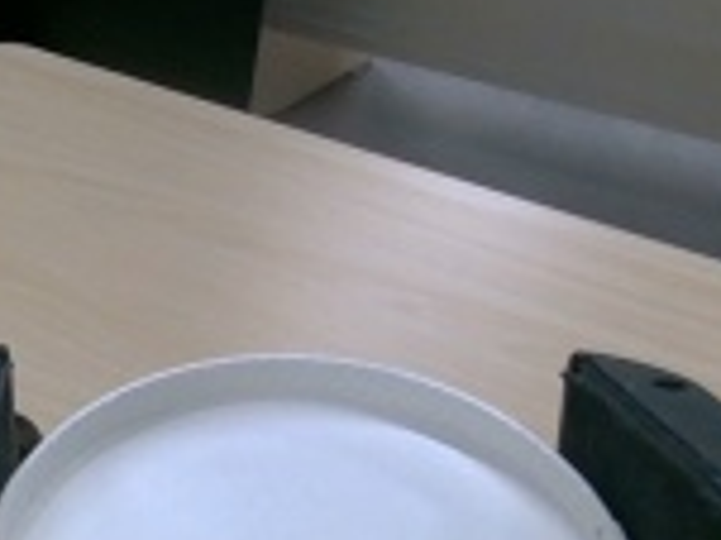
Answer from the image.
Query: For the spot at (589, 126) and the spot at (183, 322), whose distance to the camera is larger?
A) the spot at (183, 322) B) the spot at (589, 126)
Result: B) the spot at (589, 126)
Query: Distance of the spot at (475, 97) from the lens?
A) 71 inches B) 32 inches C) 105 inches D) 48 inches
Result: A) 71 inches
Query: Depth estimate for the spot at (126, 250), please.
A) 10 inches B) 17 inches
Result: B) 17 inches
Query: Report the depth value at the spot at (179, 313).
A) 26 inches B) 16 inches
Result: B) 16 inches
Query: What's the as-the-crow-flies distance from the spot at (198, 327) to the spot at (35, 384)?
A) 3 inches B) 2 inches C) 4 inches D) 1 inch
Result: A) 3 inches
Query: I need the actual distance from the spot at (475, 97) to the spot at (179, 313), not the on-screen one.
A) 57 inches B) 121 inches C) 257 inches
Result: A) 57 inches
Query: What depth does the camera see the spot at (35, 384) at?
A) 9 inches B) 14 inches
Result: B) 14 inches
